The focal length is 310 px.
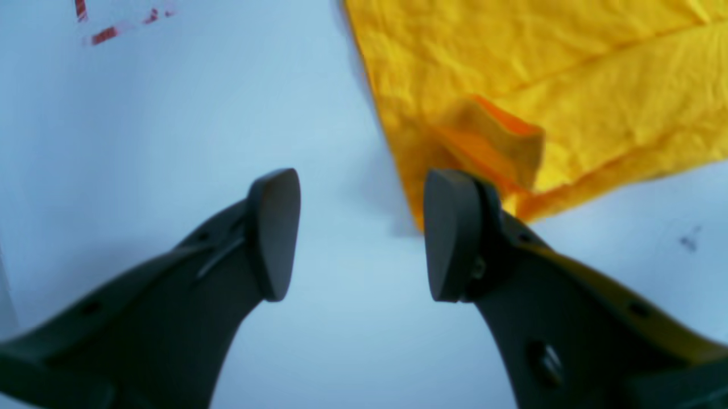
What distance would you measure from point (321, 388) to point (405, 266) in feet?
0.37

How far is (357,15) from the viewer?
20.8 centimetres

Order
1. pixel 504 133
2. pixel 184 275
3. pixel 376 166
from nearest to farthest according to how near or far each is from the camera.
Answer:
pixel 184 275
pixel 504 133
pixel 376 166

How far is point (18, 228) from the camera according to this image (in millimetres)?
251

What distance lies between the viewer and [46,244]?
9.79 inches

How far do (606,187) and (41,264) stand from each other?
16.97 inches

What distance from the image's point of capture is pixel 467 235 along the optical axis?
80mm

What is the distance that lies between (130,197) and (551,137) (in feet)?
1.01

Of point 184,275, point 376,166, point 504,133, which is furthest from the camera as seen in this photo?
point 376,166

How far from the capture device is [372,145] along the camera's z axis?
0.698ft

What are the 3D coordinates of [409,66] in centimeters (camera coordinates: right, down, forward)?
(2.7, -9.4, 20.6)

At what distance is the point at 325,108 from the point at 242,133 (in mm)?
64

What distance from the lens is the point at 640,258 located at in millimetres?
199

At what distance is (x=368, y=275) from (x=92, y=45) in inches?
10.83

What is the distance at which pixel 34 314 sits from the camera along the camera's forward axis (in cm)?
25.4

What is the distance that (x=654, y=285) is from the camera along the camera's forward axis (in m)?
0.20

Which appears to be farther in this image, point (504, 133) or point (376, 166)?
point (376, 166)

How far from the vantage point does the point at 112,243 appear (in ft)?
0.79

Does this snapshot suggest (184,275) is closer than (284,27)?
Yes

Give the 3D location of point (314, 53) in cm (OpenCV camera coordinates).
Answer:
(-3.9, -10.7, 21.3)

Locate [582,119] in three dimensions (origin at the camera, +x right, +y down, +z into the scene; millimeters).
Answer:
(135, -56, 196)

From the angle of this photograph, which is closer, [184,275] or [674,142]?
[184,275]

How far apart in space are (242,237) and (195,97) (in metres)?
0.20
